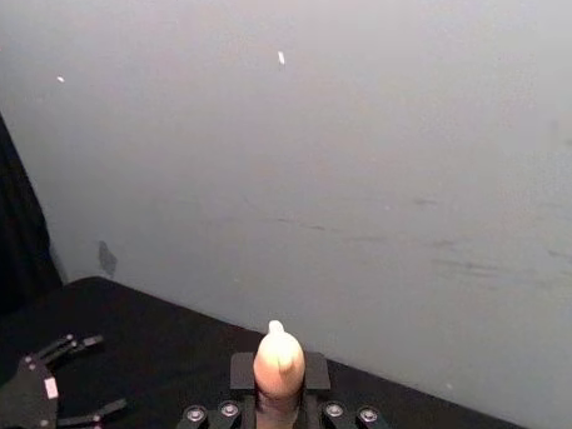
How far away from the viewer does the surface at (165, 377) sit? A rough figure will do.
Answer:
Around 62 cm
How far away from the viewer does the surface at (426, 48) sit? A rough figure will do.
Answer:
Around 39 cm
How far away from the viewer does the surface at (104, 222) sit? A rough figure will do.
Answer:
Around 83 cm
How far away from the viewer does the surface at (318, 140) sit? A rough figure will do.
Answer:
Around 49 cm
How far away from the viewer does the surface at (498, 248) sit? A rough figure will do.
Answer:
Around 43 cm
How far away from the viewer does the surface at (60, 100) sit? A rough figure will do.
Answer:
Around 76 cm
